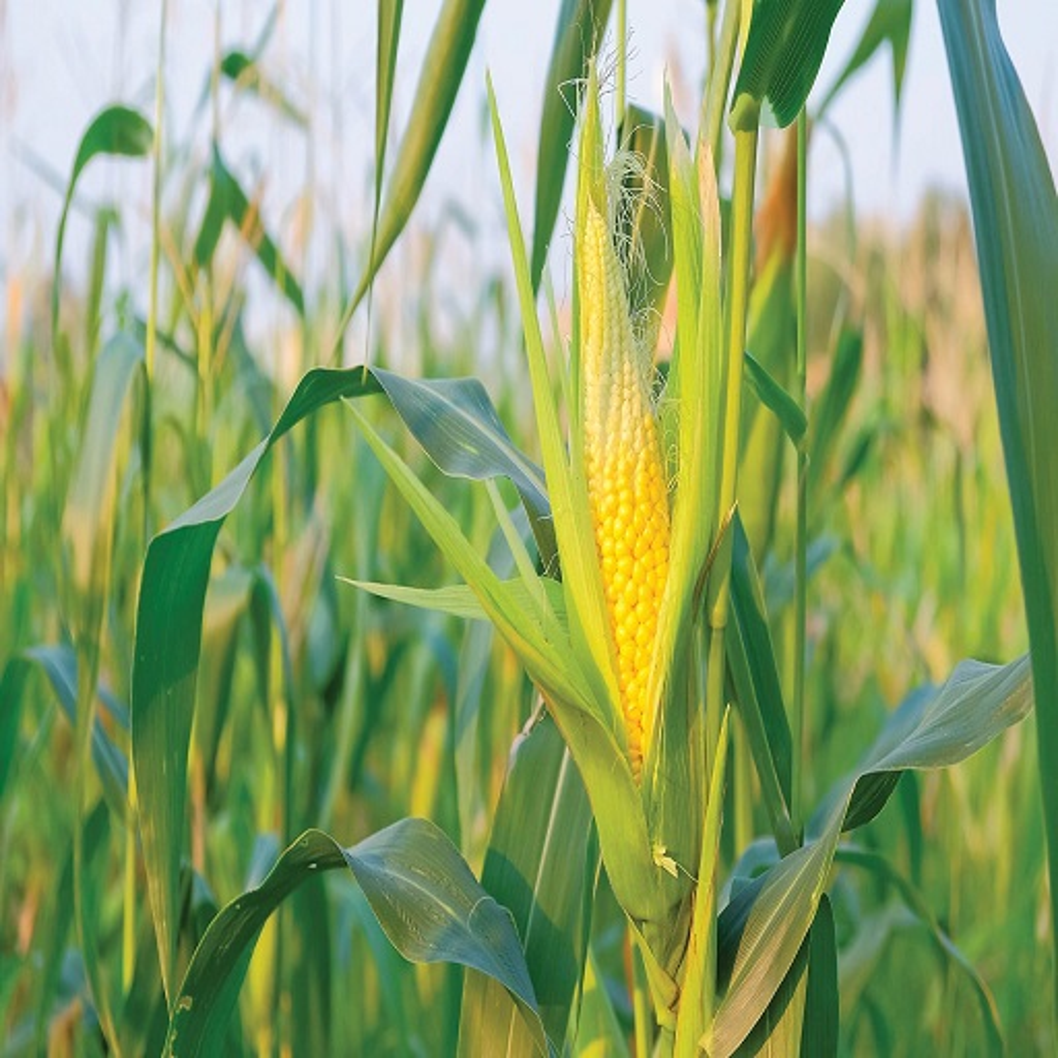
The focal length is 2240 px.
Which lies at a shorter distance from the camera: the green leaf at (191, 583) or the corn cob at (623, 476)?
The corn cob
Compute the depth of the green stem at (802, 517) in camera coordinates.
78.3 cm
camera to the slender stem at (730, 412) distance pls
70.6 cm
